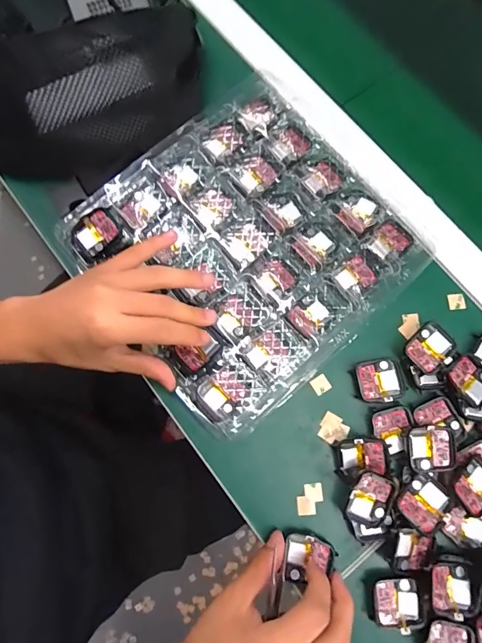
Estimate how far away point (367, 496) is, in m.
0.307
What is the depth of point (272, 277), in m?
0.353
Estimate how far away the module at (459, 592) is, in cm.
30.4
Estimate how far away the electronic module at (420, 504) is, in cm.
31.4
